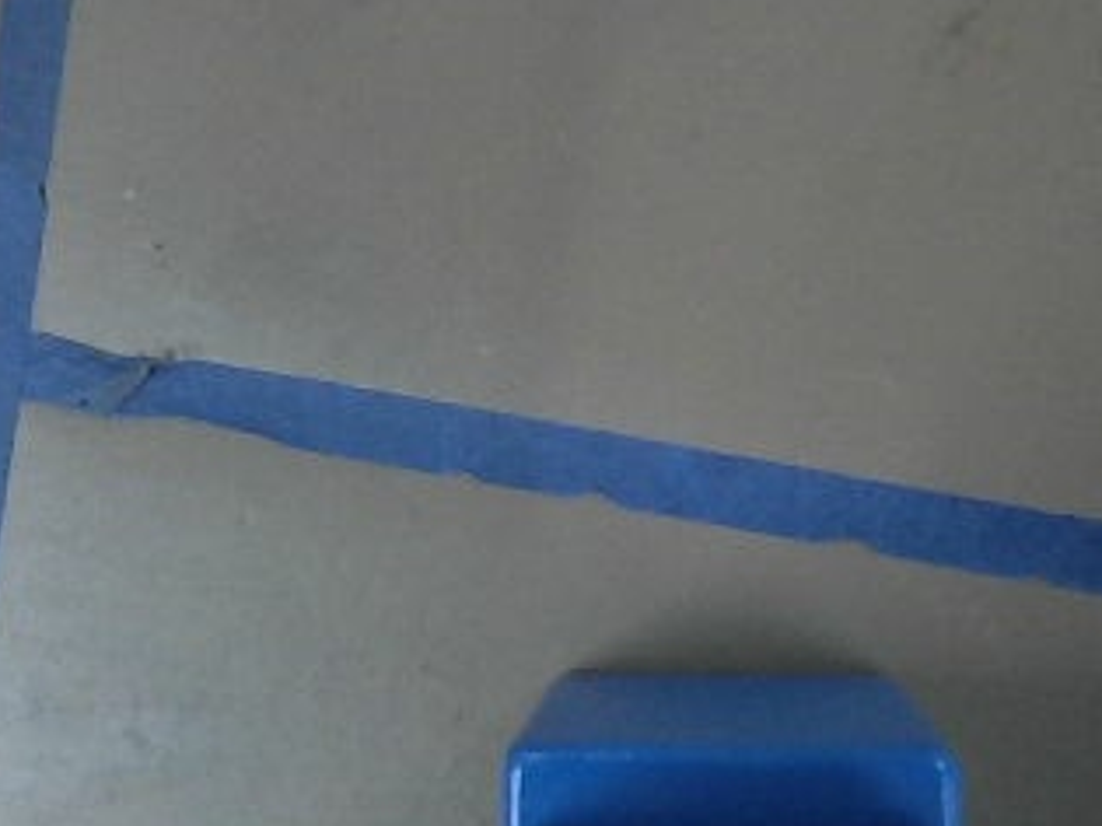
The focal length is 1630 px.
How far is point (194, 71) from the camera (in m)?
0.223
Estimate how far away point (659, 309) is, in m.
0.221
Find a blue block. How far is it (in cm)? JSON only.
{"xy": [624, 754], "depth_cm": 17.7}
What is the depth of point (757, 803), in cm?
17.5
